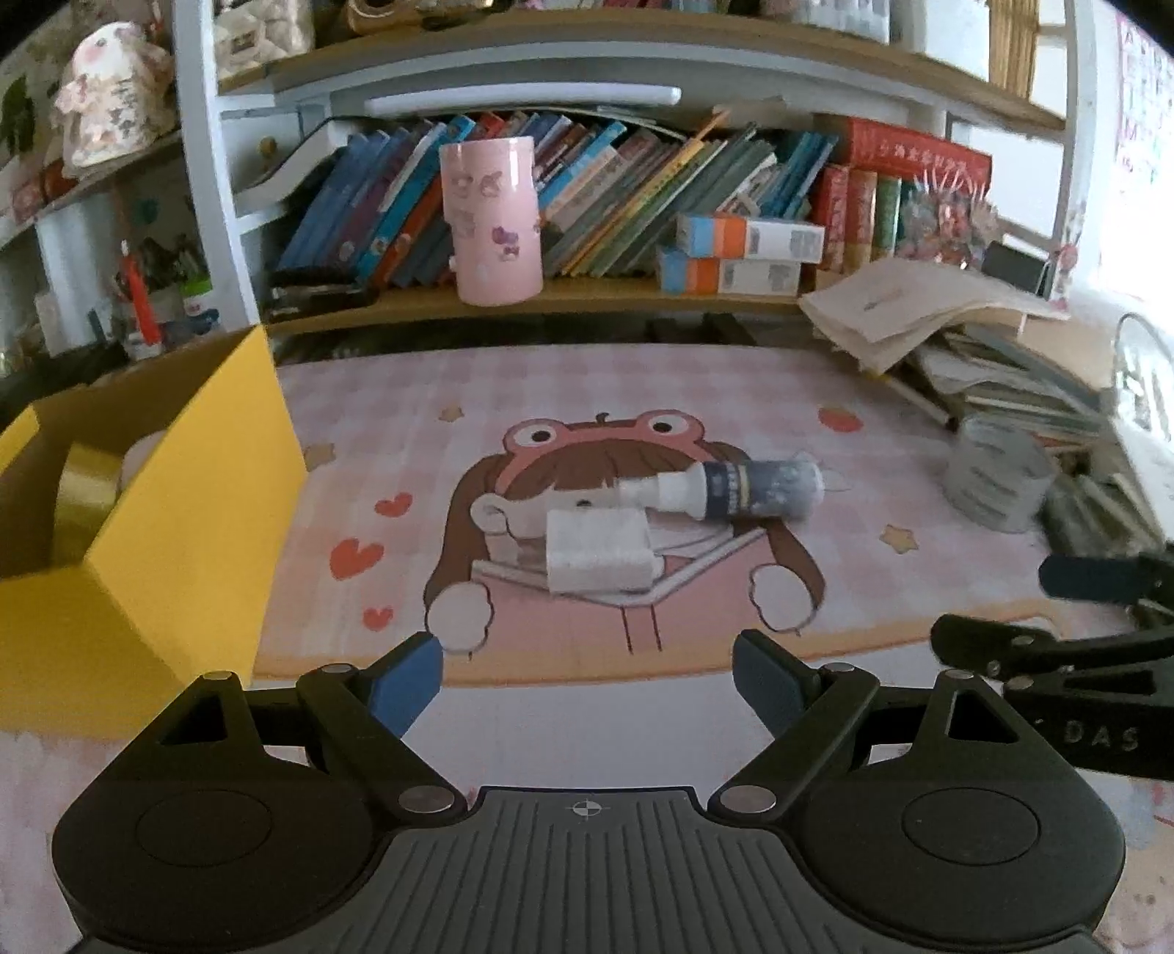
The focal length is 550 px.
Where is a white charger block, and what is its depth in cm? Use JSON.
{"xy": [599, 550], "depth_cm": 25.5}
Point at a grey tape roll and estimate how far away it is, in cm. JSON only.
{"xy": [995, 481], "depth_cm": 28.0}
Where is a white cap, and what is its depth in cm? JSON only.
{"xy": [682, 492], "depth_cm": 29.2}
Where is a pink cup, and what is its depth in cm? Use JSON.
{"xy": [495, 220], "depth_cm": 43.5}
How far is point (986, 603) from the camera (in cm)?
24.7
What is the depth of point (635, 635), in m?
0.247
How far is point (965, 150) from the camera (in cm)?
43.4
